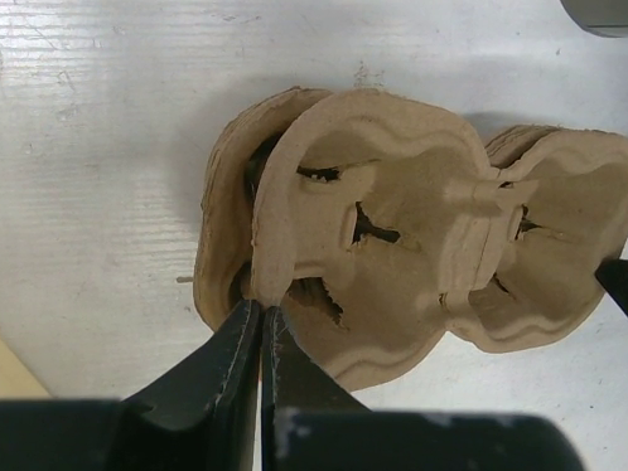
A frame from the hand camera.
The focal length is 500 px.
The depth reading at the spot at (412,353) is 197 millimeters.
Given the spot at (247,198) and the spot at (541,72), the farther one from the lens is the spot at (541,72).
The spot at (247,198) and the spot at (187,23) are 84 millimeters apart.
